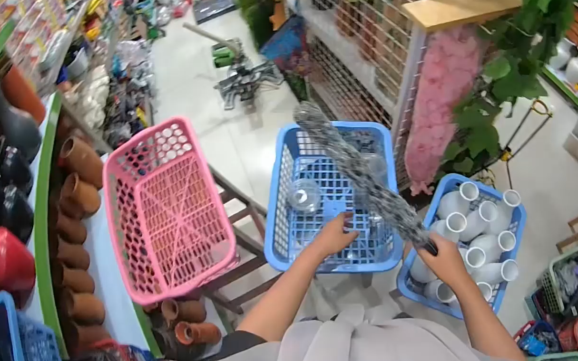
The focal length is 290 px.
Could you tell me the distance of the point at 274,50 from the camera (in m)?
1.383

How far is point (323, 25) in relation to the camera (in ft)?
3.707

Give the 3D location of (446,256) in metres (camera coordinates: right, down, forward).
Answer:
(0.284, 0.153, 0.475)

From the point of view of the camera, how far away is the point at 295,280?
46.8 centimetres

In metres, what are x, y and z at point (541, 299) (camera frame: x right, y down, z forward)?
(1.196, 0.684, 0.971)

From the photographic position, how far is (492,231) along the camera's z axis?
0.733 m

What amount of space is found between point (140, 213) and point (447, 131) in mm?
931

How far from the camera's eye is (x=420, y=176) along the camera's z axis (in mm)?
903

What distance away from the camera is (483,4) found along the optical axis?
0.423 meters

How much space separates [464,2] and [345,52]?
65.4cm

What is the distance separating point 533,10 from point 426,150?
19.99 inches

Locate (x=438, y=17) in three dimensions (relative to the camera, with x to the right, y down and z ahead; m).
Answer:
(0.264, -0.299, 0.420)

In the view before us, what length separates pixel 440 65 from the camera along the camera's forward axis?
56.7cm

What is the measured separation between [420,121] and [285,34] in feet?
3.000

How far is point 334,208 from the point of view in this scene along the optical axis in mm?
819

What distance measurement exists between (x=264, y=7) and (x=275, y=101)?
28.86 inches

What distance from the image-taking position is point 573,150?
124.2 cm
